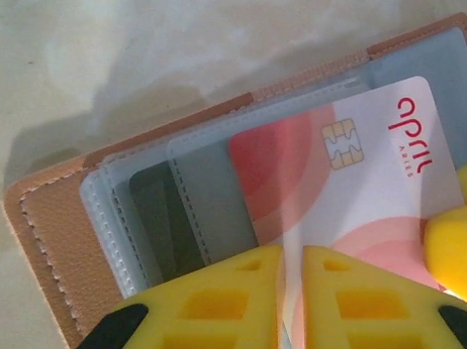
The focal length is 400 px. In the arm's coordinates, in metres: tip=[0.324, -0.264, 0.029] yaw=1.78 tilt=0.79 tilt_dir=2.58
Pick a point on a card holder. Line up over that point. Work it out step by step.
Card holder: at (48, 223)
Where the gripper would land: (259, 251)
Error right in the image ≈ -0.049 m
Error up in the image ≈ 0.011 m
Image right, in the arm's axes = (cos(yaw), sin(yaw)) = (cos(1.78), sin(1.78)) = (-0.208, 0.978)
Image up, in the arm's axes = (-sin(yaw), cos(yaw)) = (-0.978, -0.208)
Move = error right × image right + error up × image up = -0.049 × (-0.208, 0.978) + 0.011 × (-0.978, -0.208) = (-0.001, -0.050) m
New position = tip + move = (0.324, -0.264) + (-0.001, -0.050) = (0.323, -0.314) m
Length of the move = √((-0.001)² + (-0.050)²) = 0.050 m
Lined up before the move (within 0.02 m)? 0.050 ≥ 0.02, so no
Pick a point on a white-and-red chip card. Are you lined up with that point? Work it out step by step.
White-and-red chip card: at (366, 167)
Where the gripper would land: (259, 251)
Error right in the image ≈ 0.018 m
Error up in the image ≈ 0.023 m
Image right, in the arm's axes = (cos(yaw), sin(yaw)) = (cos(1.78), sin(1.78)) = (-0.208, 0.978)
Image up, in the arm's axes = (-sin(yaw), cos(yaw)) = (-0.978, -0.208)
Move = error right × image right + error up × image up = 0.018 × (-0.208, 0.978) + 0.023 × (-0.978, -0.208) = (-0.026, 0.013) m
New position = tip + move = (0.324, -0.264) + (-0.026, 0.013) = (0.298, -0.251) m
Length of the move = √((-0.026)² + 0.013²) = 0.029 m
Lined up (within 0.02 m)? 0.029 ≥ 0.02, so no
